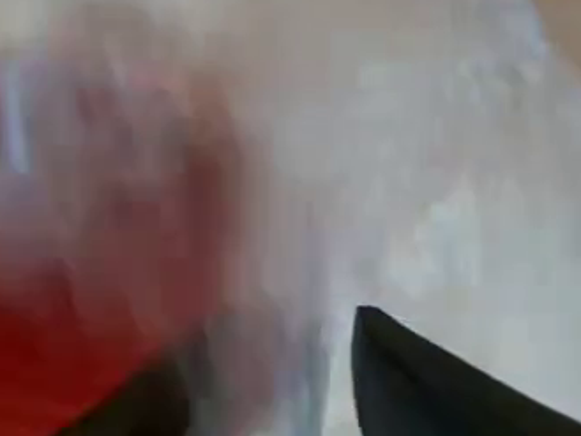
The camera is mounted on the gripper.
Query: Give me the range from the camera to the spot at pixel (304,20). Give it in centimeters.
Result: 18.5 cm.
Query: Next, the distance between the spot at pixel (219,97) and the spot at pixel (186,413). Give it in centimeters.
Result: 13.7 cm.
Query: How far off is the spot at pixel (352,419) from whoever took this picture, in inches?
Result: 9.8 in.
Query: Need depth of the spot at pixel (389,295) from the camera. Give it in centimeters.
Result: 23.1 cm.
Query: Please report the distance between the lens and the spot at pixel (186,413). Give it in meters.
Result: 0.063 m.
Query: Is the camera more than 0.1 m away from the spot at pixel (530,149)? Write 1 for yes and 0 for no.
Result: 1
